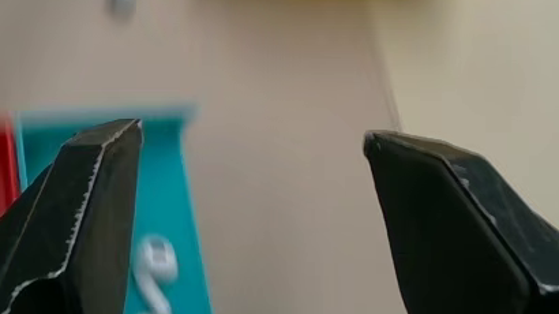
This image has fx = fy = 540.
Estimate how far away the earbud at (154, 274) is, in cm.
19.7
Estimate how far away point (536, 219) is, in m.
0.066
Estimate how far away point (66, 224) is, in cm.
6.4
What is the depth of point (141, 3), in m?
0.251
